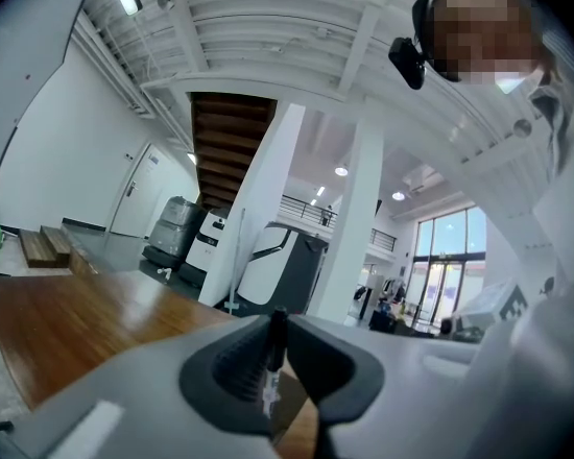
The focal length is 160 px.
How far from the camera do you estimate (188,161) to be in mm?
3717

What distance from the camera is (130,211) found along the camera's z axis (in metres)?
2.341

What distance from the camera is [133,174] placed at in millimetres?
2162

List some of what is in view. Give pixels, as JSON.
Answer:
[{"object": "thin black marker", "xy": [271, 377]}]

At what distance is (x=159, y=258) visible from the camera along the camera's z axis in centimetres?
172.8

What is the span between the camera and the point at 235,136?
83.08 inches

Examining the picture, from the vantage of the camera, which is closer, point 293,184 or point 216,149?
point 216,149

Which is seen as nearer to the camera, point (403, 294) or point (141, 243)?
point (141, 243)

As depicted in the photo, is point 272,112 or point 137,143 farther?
point 137,143

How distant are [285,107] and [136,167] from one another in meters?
2.971

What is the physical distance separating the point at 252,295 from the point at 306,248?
0.651 meters

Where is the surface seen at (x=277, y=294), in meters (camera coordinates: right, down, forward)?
(-0.081, 0.571, 1.305)

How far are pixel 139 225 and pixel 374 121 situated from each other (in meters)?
4.436

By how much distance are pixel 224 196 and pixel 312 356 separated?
121.22 inches

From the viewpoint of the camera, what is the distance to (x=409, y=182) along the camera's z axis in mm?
5323

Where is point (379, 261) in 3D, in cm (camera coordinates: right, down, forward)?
(456.8, 151.9, 717.3)

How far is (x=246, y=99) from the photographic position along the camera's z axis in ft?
5.604

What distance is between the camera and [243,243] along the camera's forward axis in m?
1.403
